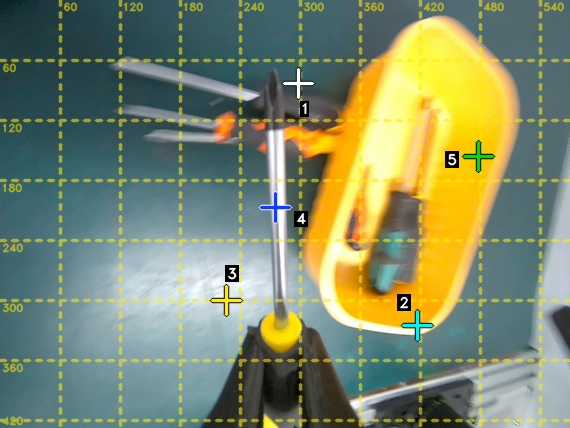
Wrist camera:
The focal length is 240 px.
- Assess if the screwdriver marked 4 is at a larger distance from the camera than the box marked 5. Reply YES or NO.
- NO
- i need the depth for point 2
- 24.0 cm
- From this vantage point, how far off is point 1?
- 22.0 cm
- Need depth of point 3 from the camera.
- 22.8 cm
